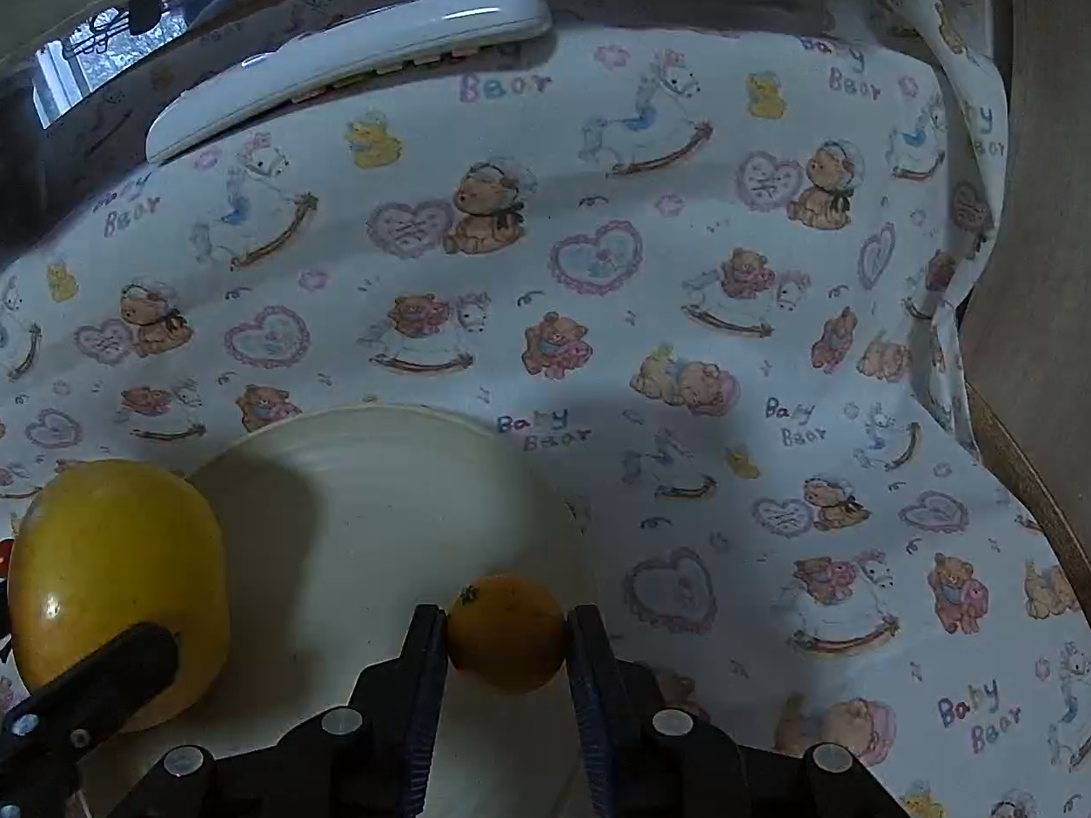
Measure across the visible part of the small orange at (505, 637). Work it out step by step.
Physical span ~ 2.5 cm
Endpoints: (484, 680), (534, 581)
Span in pixels = sqrt((534 - 484)**2 + (680 - 581)**2) = 111 px
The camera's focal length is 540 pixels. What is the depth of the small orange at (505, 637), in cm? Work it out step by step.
Distance from the camera = focal length * physical span / span in pixels = 540 * 2.5 / 111 = 12.2 cm
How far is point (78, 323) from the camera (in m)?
0.153
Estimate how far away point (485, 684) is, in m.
0.114
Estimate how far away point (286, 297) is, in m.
0.176
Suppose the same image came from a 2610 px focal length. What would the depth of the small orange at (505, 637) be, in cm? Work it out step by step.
Distance from the camera = focal length * physical span / span in pixels = 2610 * 2.5 / 111 = 58.8 cm
